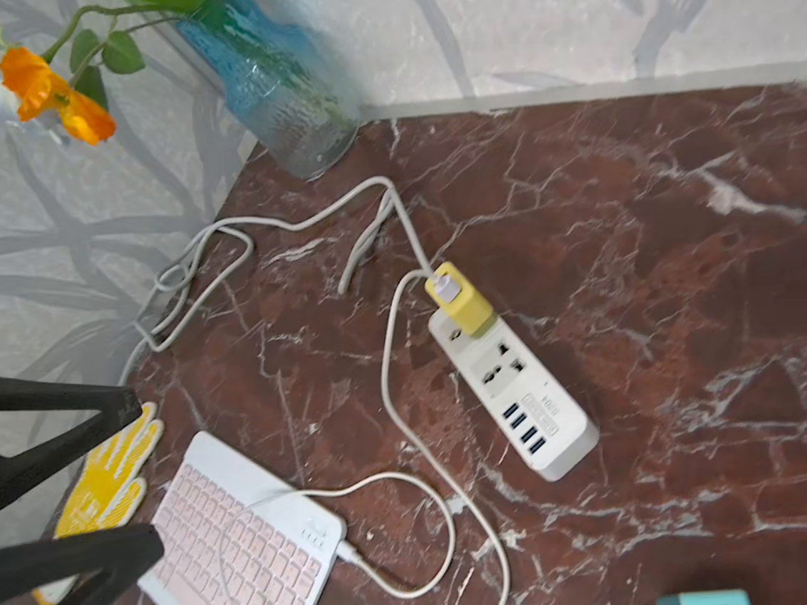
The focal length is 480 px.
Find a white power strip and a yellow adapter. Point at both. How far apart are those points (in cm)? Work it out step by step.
White power strip: at (549, 428), depth ~ 32.1 cm
Yellow adapter: at (449, 288), depth ~ 33.1 cm
Difference across the image ~ 11.1 cm
Depth difference = 33.1 - 32.1 = 1.0 cm
Total distance = sqrt(difference across the image**2 + depth difference**2) = sqrt(11.1**2 + 1.0**2) = 11.1 cm
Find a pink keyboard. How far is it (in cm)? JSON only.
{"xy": [282, 538], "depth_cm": 42.4}
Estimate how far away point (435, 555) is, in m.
0.359
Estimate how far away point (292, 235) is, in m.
0.606
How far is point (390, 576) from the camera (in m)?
0.369
